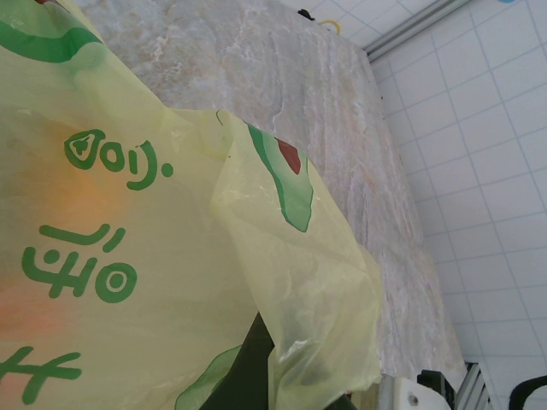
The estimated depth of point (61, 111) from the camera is 21 centimeters.
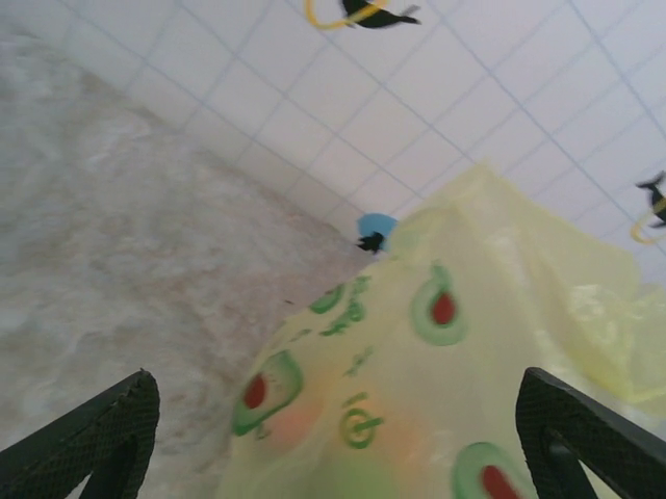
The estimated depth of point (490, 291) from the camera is 20 centimeters.
